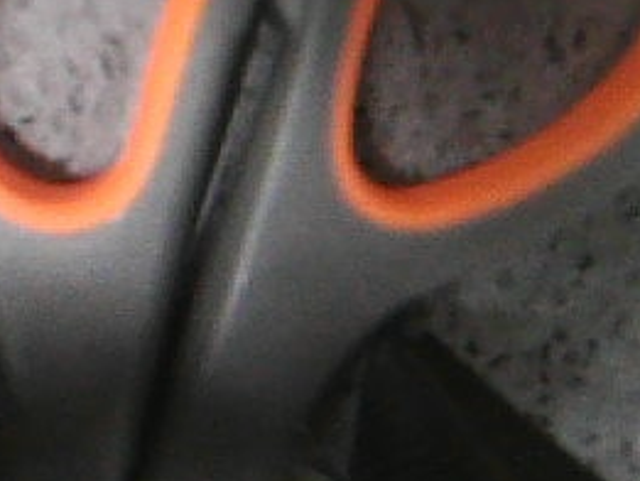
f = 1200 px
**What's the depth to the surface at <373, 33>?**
12.2 centimetres

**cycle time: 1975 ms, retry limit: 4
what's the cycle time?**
The cycle time is 1975 ms.

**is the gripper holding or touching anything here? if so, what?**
Can't tell from this view.

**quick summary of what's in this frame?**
A blurry close-up of a dark grey object with orange-lined openings, which looks like a pair of scissors, over a speckled grey surface.

